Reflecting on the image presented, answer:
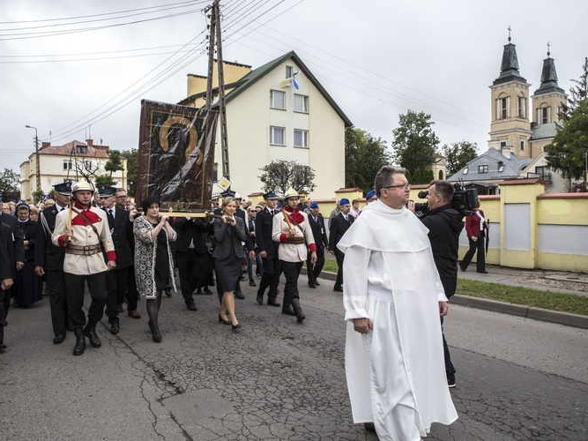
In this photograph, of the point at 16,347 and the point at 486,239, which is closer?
the point at 16,347

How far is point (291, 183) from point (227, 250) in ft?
69.4

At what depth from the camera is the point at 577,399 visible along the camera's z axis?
13.8ft

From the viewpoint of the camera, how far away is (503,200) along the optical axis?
1233cm

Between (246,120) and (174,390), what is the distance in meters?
31.0

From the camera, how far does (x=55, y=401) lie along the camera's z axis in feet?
13.9

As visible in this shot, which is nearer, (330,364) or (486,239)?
(330,364)

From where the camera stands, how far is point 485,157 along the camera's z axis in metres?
77.7

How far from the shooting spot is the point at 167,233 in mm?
6389

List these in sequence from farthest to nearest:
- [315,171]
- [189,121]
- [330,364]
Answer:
1. [315,171]
2. [189,121]
3. [330,364]

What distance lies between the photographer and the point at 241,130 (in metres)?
33.8

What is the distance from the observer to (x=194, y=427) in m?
3.68

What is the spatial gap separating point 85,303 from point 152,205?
346 centimetres

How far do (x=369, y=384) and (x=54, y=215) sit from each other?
538 centimetres

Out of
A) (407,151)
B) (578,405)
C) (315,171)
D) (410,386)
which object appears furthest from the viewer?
(407,151)

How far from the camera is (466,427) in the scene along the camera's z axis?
12.0ft

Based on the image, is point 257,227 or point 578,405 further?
point 257,227

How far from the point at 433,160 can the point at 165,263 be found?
69376mm

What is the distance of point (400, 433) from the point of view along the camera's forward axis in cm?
311

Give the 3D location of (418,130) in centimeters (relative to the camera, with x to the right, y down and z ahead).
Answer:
(1888, -1360, 7126)

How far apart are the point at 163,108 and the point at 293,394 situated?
4.71 metres

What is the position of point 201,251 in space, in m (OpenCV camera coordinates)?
(-1.68, 0.57, 8.60)

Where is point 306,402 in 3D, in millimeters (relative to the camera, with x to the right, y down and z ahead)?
(109, 1592, 4128)
